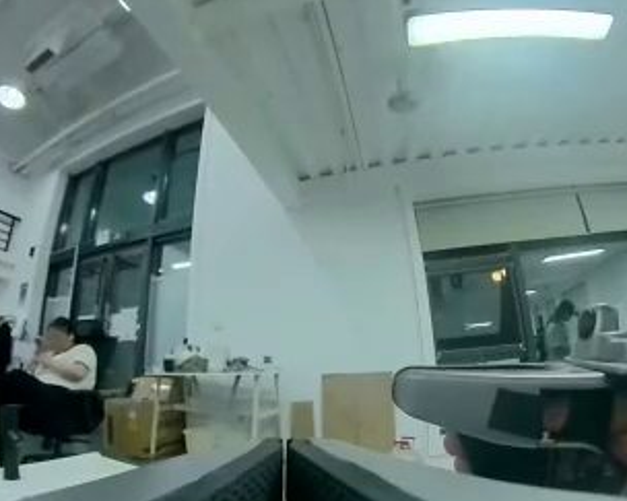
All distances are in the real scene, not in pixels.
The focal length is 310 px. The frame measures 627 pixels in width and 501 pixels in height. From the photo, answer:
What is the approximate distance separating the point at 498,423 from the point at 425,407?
0.035m

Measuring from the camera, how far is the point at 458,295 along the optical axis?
2.743 m

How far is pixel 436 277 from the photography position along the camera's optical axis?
284.9cm

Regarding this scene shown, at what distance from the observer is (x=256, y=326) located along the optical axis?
2897 mm

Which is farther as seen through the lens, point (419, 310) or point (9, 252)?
point (9, 252)

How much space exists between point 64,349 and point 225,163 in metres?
2.751

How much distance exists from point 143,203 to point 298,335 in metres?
3.389

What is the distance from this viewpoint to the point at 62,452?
1.411m

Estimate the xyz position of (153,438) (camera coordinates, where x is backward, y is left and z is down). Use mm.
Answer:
(-2134, 1339, 1583)

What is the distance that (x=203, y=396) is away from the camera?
2.565 meters

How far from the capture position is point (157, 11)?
1.242 metres

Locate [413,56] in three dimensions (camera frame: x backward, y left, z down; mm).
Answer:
(-1895, -678, -1297)

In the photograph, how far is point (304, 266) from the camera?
9.793 feet

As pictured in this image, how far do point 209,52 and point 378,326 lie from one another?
237.1cm

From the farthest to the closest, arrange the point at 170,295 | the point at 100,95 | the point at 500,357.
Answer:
1. the point at 100,95
2. the point at 170,295
3. the point at 500,357

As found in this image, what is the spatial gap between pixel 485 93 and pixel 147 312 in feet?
14.218

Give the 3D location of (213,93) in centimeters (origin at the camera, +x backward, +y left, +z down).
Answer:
(-180.6, 61.0, -100.2)

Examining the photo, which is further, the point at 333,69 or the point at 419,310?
the point at 419,310

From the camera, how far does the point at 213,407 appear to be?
2508 mm

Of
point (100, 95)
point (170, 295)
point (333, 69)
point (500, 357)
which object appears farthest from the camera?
point (100, 95)

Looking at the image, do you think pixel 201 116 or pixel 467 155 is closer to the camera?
pixel 467 155

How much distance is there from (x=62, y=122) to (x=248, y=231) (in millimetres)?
4866

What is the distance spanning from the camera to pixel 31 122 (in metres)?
4.426
